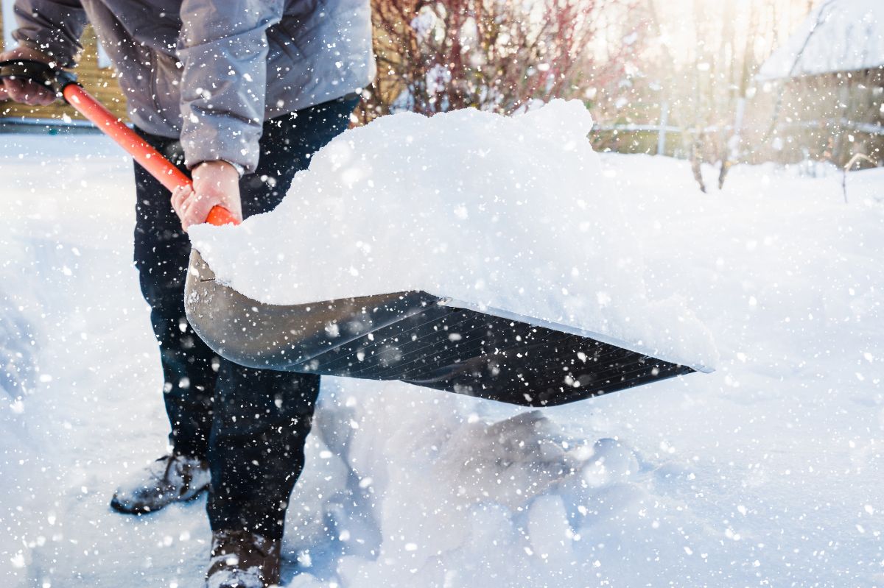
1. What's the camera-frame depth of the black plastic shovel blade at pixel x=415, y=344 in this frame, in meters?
It's 1.011 meters away.
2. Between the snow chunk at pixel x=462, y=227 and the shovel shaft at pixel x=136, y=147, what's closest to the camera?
Should be the snow chunk.
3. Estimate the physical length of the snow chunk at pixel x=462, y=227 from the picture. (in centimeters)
About 57.0 centimeters.
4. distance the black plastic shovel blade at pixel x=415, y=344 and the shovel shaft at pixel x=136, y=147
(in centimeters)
Estimated: 57.1 centimeters.
